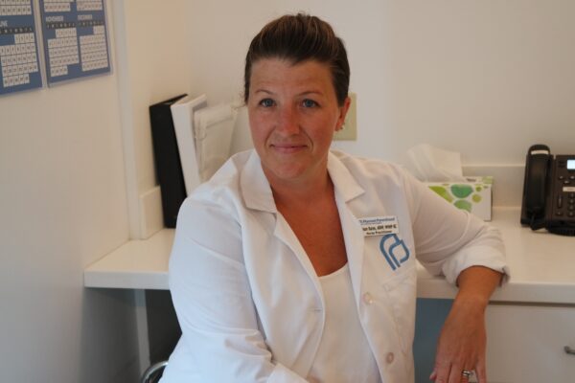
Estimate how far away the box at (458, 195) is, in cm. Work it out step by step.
Edge pixels: (426, 183), (492, 183)
Physical span ≈ 15.9 cm
Span in the image = 492 - 426 = 66 px
Focal length ≈ 930 px
Depth = focal length * physical span / span in the image = 930 * 15.9 / 66 = 224.0 cm
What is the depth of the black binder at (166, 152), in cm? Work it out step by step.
Edge pixels: (170, 97), (169, 228)
Physical span ≈ 32.2 cm
Span in the image = sqrt((170 - 169)^2 + (228 - 97)^2) = 131 px
Depth = focal length * physical span / span in the image = 930 * 32.2 / 131 = 228.6 cm
